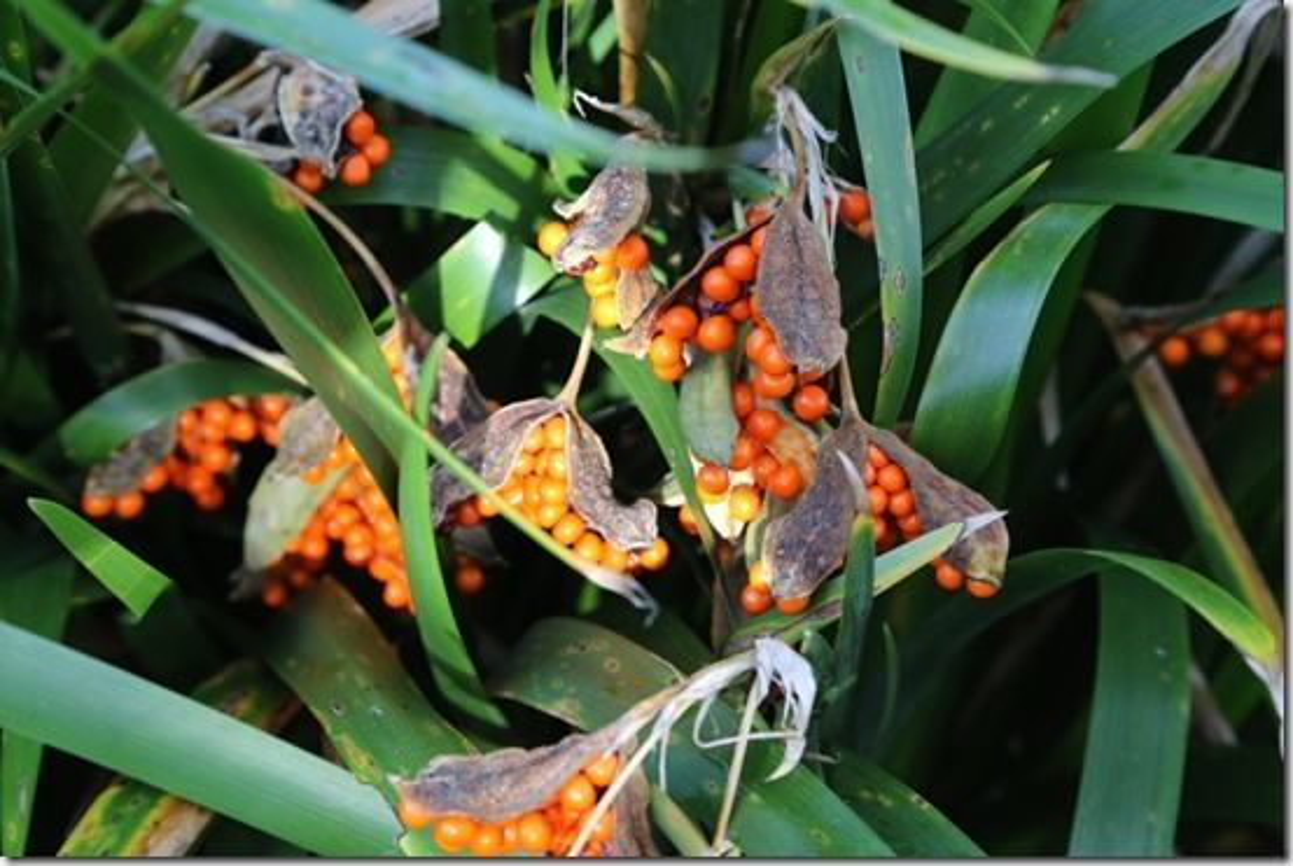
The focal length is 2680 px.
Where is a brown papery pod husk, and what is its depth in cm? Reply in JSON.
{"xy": [582, 470], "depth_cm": 60.9}
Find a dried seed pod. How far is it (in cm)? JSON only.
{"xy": [801, 290], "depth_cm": 57.6}
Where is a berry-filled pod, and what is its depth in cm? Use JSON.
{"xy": [892, 512], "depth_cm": 60.7}
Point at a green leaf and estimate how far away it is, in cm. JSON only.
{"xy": [888, 201], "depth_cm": 59.7}
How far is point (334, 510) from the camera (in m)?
0.67
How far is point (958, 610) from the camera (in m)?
0.68
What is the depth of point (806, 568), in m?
0.59
